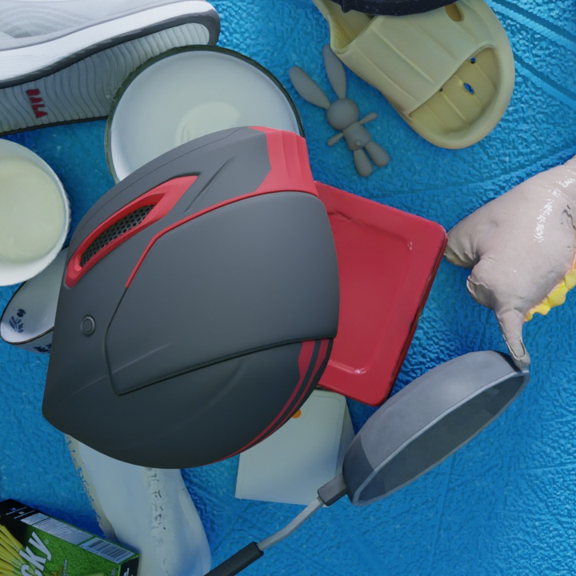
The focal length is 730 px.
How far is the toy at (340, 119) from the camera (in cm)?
62.4
